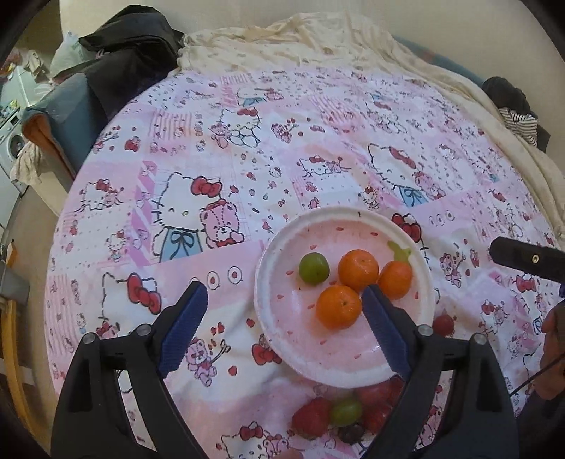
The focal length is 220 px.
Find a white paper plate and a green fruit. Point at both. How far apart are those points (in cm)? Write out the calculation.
White paper plate: at (283, 244), depth ≈ 22.9 cm
Green fruit: at (313, 268), depth ≈ 21.0 cm
Gap across the image ≈ 3.7 cm
Depth gap = 22.9 − 21.0 = 1.9 cm
Total distance = √(gap across the image² + depth gap²) = √(3.7² + 1.9²) = 4.2 cm
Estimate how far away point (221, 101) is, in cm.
41.7
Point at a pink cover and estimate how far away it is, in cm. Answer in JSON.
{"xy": [246, 177], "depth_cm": 28.5}
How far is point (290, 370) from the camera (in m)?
0.165
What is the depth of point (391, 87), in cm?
57.3
